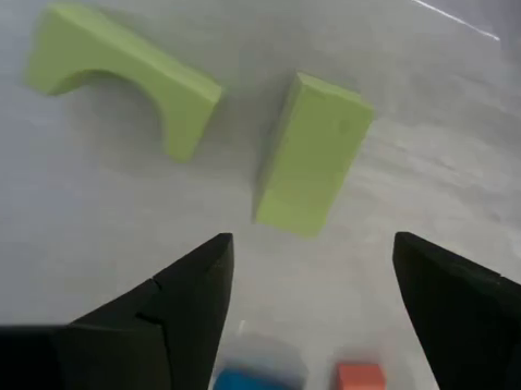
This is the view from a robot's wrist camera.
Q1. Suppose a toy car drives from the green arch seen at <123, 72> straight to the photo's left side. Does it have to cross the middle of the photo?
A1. no

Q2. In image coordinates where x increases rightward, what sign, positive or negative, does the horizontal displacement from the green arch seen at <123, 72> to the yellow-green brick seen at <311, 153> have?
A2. positive

